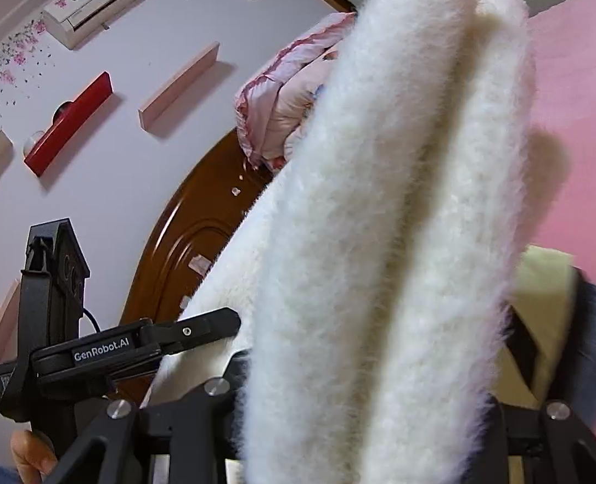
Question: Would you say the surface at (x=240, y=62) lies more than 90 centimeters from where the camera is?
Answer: Yes

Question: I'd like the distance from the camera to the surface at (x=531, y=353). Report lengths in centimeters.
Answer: ~20.8 centimeters

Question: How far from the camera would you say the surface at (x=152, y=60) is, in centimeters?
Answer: ~126.9 centimeters

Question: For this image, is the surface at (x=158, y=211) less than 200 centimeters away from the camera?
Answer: Yes

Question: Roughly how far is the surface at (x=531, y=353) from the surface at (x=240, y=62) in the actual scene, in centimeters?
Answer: ~159.7 centimeters

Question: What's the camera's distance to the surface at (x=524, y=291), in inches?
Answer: ~8.6 inches

